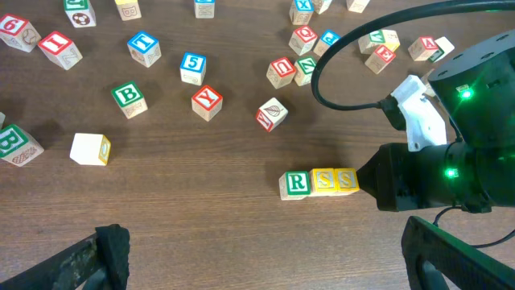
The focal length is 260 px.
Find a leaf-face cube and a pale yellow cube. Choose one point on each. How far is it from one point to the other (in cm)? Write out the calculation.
Leaf-face cube: at (272, 114), depth ≈ 35.5 cm
Pale yellow cube: at (89, 149), depth ≈ 29.3 cm
Gap in the image plane ≈ 21.5 cm
Depth gap = 35.5 - 29.3 = 6.2 cm
Distance = √(gap in the image plane² + depth gap²) = √(21.5² + 6.2²) = 22.4 cm
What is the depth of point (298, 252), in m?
0.32
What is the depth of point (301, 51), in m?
0.44
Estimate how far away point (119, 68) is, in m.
0.37
